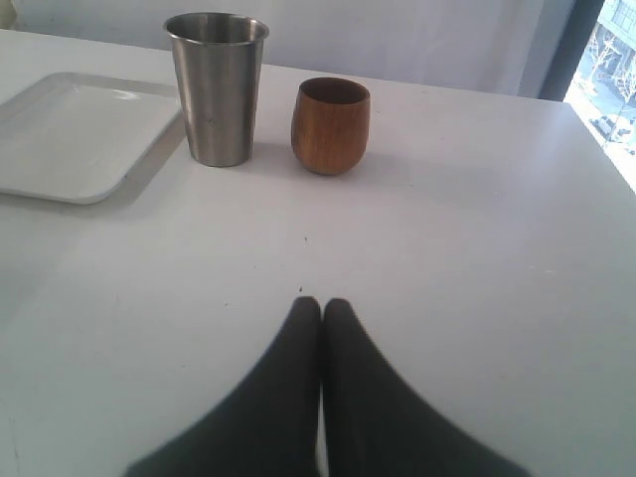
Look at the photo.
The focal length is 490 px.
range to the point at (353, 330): 3.9 in
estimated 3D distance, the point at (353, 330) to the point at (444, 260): 12.5 in
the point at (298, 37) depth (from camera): 29.1 in
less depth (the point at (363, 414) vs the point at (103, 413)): the point at (363, 414)
